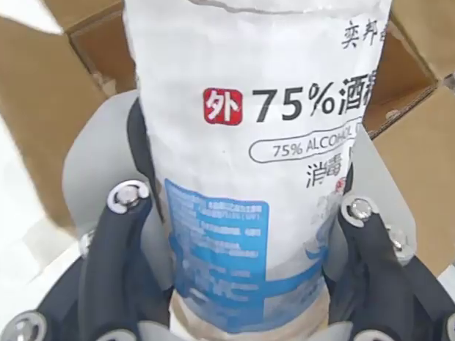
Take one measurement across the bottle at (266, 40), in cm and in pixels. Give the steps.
Physical size ≈ 5.6 cm
Endpoints: (128, 40), (382, 40)
Size in the image = 382 - 128 = 254 px
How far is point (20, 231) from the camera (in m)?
0.399
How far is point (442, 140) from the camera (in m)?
0.328
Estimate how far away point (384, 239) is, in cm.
8.4
